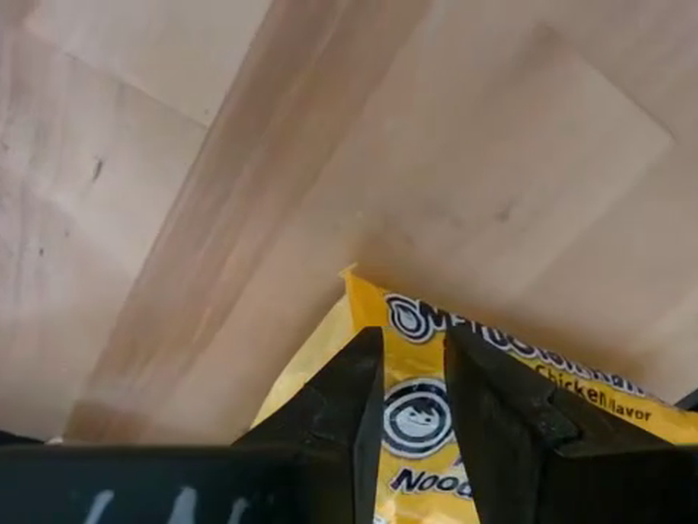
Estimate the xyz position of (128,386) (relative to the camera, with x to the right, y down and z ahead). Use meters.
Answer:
(-0.067, 0.038, 0.146)

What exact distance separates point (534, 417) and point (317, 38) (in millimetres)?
78

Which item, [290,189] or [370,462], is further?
[290,189]

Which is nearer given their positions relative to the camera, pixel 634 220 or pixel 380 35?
pixel 380 35

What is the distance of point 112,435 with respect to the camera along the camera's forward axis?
0.520 ft

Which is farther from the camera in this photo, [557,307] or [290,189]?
[557,307]

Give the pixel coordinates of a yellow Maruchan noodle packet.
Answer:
(628, 409)

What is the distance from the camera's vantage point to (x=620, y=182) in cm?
11.4

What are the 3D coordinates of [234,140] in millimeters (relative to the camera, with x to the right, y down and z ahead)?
(-25, -26, 104)

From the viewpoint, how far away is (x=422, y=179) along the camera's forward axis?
0.364 ft

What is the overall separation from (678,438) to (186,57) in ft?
0.546

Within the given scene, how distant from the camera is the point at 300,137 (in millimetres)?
104

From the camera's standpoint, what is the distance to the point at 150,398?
14.9 cm

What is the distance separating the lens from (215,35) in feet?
0.301

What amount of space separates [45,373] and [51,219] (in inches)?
2.16

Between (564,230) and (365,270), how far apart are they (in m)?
0.053

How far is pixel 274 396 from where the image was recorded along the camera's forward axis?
0.144m

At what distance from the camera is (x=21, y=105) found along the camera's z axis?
9.7 cm
